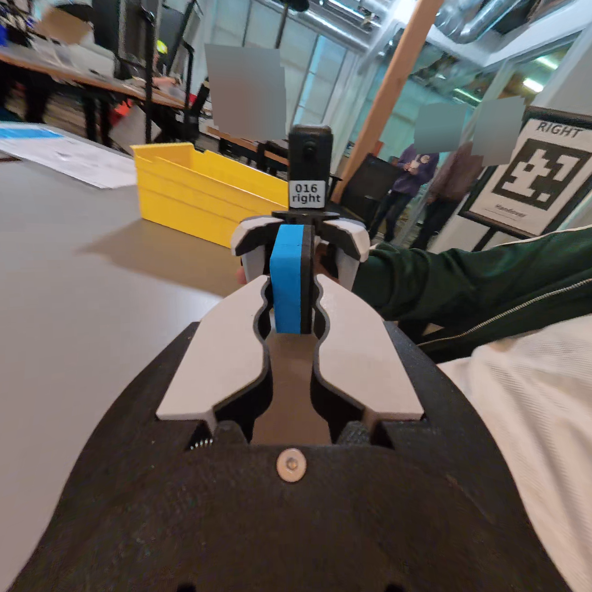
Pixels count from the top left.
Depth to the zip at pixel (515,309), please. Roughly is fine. About 318 mm.
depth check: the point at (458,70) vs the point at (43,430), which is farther The more distant is the point at (458,70).
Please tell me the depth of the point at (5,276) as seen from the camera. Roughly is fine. The camera is 226 mm from the point at (5,276).
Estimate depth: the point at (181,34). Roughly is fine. 1121 mm, roughly.
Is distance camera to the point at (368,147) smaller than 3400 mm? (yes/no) Yes
